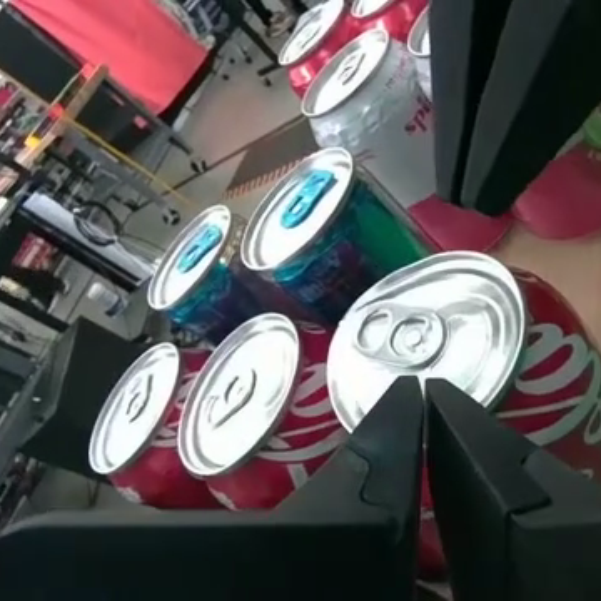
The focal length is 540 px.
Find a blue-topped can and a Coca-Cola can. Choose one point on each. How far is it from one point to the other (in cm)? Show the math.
Blue-topped can: pixel (333, 236), depth ~ 16.6 cm
Coca-Cola can: pixel (262, 433), depth ~ 14.7 cm
Difference across the image ~ 5.9 cm
Depth difference = 16.6 - 14.7 = 1.9 cm
Distance = sqrt(difference across the image**2 + depth difference**2) = sqrt(5.9**2 + 1.9**2) = 6.2 cm
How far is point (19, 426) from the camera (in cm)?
204.6
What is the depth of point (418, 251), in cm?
18.8
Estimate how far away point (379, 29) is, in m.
0.25
